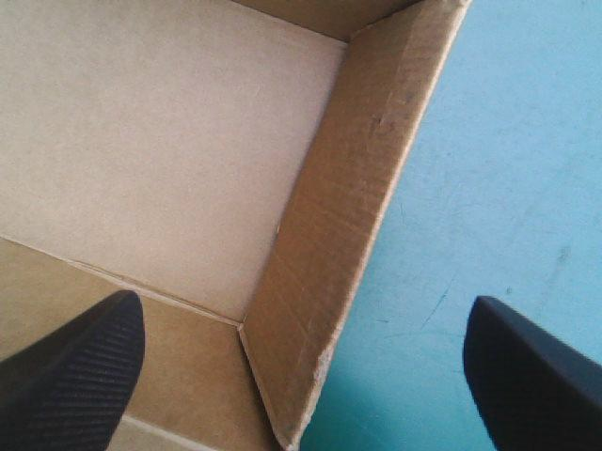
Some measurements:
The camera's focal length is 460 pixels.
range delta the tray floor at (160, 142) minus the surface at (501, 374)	6.5 inches
